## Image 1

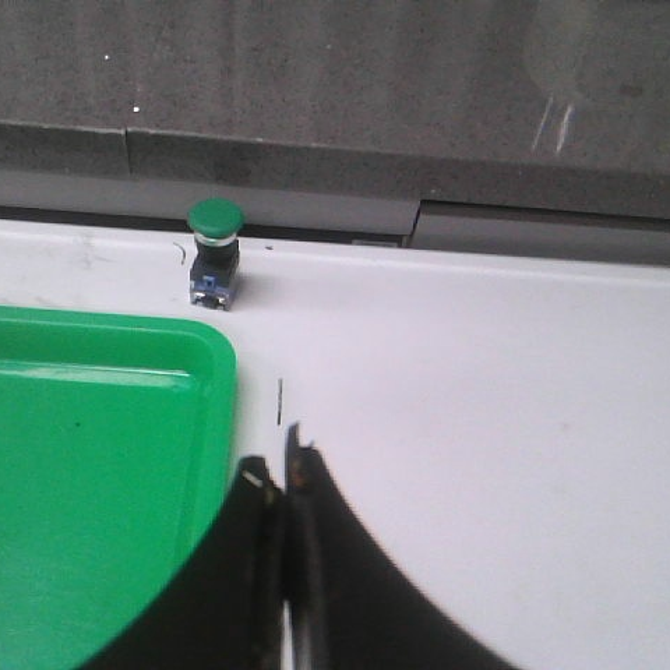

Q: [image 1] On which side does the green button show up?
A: Left.
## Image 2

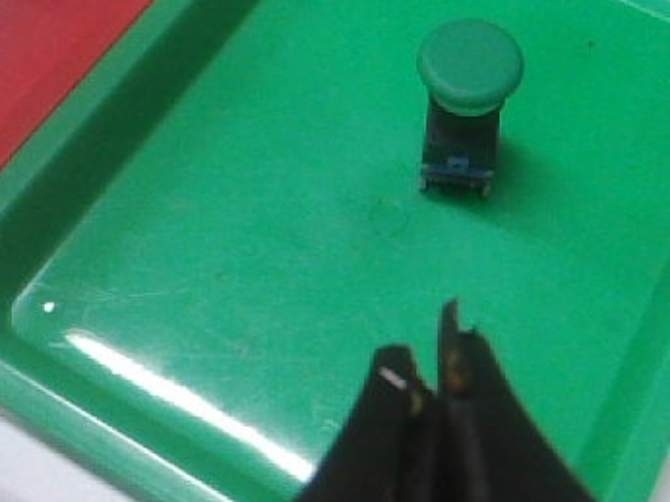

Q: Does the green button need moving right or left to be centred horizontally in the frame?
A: Left.
